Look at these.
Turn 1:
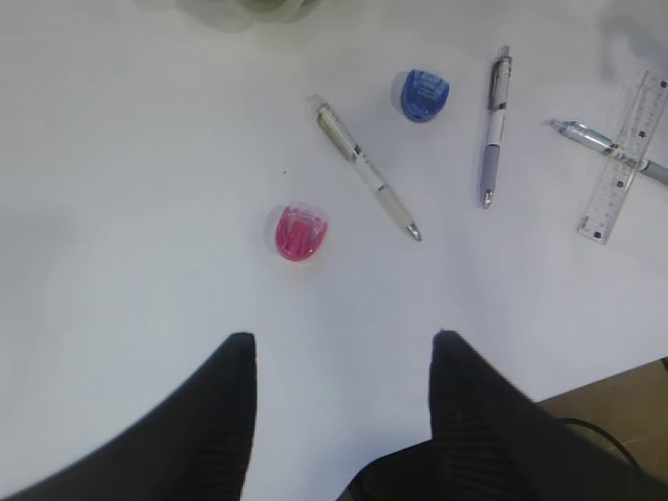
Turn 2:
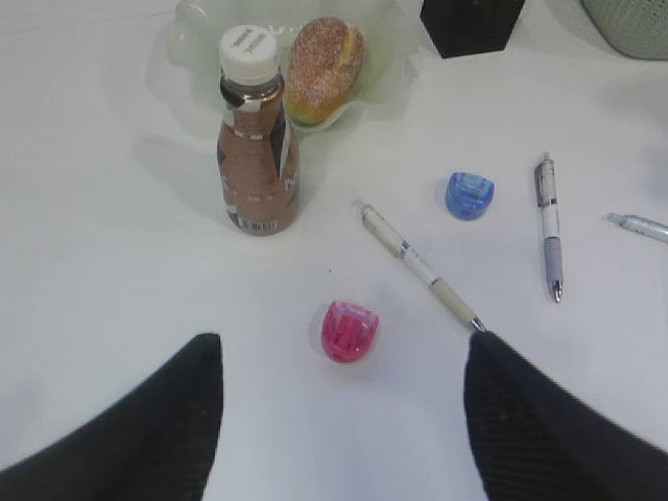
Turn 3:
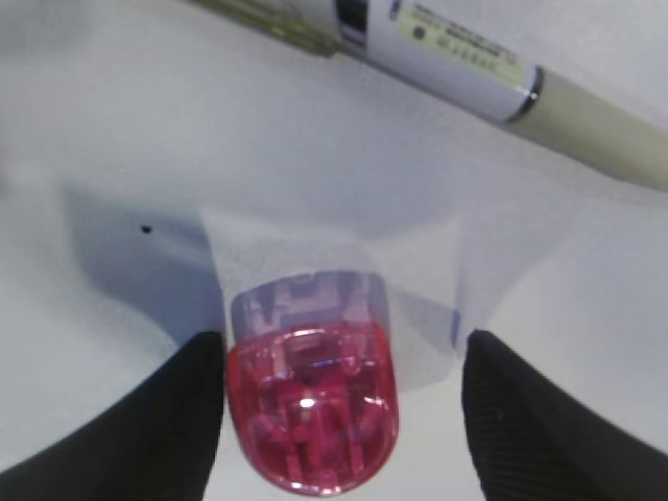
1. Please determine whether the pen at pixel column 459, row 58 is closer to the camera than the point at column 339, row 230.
yes
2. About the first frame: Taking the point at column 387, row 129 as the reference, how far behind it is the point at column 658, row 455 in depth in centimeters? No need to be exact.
76 cm
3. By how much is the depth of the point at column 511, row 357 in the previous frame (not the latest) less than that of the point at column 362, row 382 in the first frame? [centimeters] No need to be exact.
30 cm
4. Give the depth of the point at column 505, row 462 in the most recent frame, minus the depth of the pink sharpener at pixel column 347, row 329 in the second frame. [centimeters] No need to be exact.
-26 cm
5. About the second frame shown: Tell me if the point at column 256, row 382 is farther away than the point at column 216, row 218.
no
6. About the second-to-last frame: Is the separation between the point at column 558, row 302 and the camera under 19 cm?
no
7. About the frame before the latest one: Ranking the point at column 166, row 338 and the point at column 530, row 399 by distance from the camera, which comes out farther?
the point at column 166, row 338
